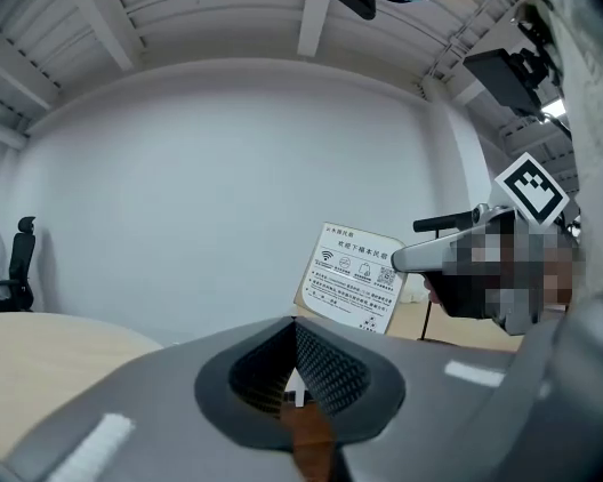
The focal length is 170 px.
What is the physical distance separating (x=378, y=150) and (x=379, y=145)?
0.050 meters

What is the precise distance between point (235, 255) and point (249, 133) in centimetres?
84.3

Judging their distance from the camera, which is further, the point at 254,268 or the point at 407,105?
the point at 407,105

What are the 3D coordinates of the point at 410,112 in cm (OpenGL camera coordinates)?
(110.6, 127.0, -132.9)

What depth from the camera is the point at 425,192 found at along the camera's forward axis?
128.2 cm

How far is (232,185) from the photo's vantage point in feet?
3.327

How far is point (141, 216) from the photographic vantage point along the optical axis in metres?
0.893

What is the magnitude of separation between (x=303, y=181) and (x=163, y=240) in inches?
39.06

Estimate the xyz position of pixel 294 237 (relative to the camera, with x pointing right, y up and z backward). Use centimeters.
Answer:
(-4.6, 2.5, -106.6)

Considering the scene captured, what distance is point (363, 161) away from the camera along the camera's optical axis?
118.5 cm

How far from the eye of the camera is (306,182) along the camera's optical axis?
3.604 ft

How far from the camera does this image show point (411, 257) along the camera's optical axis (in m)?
0.166

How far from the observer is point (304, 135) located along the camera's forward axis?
3.652 feet

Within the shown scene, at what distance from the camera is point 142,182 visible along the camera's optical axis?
899 mm

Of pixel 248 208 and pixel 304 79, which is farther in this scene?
pixel 304 79

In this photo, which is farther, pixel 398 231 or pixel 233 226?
pixel 398 231

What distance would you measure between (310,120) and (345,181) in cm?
53.5

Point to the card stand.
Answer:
[352,278]
